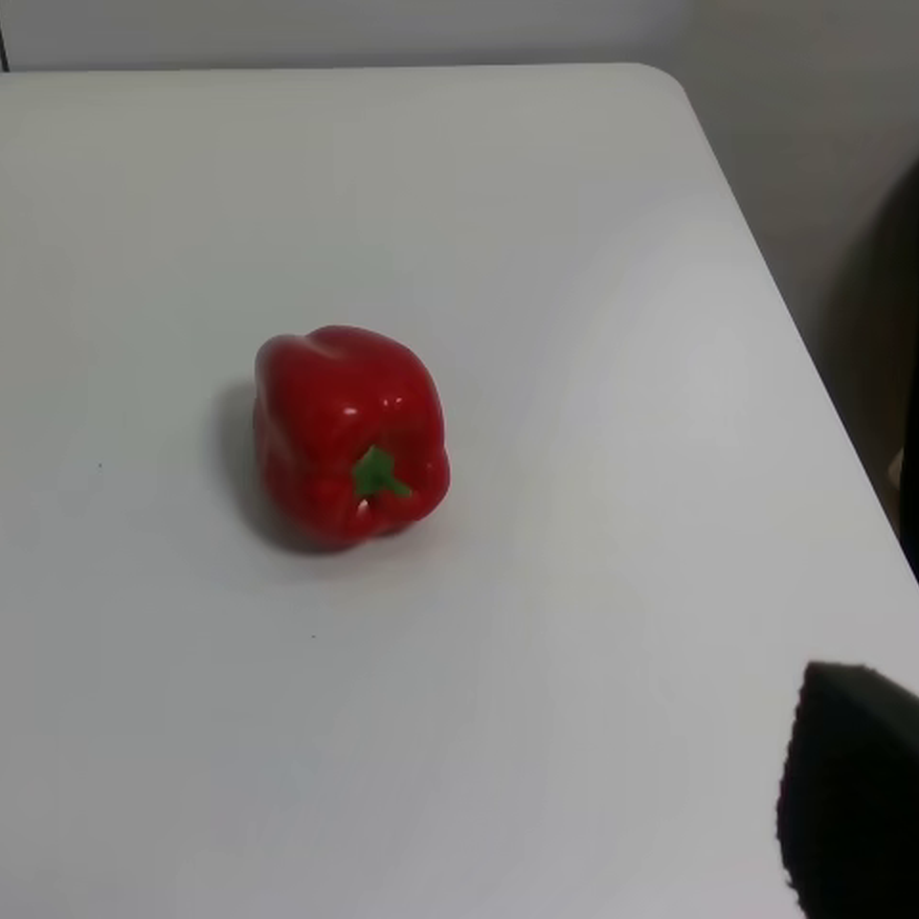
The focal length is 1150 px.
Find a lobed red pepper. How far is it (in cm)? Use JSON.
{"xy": [347, 416], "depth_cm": 41.5}
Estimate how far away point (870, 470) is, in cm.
114.7
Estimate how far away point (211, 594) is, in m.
0.439
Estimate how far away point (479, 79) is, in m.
0.663
